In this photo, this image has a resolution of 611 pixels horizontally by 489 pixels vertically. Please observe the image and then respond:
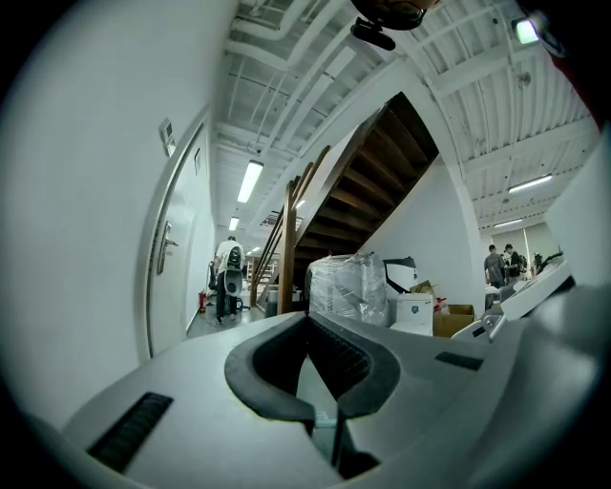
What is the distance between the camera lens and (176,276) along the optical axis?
1.227 meters

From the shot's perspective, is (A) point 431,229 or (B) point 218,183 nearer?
(A) point 431,229

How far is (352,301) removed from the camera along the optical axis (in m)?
1.293

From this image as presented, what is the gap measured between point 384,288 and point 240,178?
10.986 ft

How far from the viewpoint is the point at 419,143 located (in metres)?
1.651

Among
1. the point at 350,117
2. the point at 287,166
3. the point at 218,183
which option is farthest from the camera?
the point at 218,183

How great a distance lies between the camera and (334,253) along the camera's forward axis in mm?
2774

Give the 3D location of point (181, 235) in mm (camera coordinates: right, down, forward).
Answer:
(-1407, -90, 1328)

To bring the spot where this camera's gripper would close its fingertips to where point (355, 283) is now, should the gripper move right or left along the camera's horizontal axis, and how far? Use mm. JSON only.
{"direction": "right", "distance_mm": 461}

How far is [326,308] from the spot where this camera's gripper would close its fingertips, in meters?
1.457

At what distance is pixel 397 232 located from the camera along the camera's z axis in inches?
89.38

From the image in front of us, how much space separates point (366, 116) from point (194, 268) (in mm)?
3617

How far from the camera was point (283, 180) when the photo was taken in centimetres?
269.7

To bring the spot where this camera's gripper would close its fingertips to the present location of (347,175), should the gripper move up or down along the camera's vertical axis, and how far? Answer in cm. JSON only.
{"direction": "up", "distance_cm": 92.6}

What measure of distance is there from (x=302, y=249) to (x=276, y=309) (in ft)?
3.845

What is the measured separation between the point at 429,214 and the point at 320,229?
5.916ft

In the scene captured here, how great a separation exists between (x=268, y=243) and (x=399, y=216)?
280.0 centimetres

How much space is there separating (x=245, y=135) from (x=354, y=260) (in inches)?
80.84

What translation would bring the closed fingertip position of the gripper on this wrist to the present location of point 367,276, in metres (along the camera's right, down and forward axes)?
(0.580, 0.272, 1.233)

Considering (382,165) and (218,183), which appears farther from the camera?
(218,183)

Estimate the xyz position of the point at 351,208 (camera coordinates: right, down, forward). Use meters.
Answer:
(0.744, -0.581, 2.320)

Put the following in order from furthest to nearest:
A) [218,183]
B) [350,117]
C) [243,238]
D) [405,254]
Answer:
[243,238] > [218,183] > [405,254] > [350,117]

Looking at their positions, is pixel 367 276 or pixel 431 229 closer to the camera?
pixel 367 276

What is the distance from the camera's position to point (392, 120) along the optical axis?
4.315 feet

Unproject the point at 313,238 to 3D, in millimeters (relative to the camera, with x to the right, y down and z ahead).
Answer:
(115, -92, 2566)

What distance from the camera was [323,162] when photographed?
2039 mm

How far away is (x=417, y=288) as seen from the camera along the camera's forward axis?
169.7 cm
